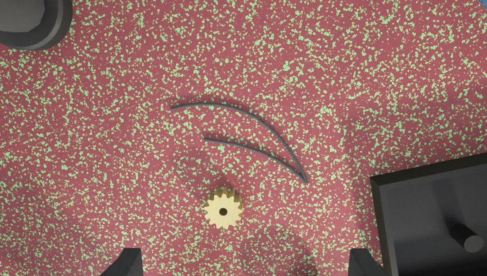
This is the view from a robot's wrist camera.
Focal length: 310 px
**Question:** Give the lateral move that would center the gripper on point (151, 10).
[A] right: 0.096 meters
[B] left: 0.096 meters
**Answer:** B

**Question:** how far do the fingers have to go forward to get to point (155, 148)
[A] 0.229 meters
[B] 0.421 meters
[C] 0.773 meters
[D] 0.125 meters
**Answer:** A

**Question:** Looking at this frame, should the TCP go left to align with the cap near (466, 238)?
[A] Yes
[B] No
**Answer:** B

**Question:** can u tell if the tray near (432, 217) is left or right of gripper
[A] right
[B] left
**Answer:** A

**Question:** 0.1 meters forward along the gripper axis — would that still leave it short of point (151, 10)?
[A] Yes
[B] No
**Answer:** A

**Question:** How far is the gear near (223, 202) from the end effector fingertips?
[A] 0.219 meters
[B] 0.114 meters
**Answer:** A

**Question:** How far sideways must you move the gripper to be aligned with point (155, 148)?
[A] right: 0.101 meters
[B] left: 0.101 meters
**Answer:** B

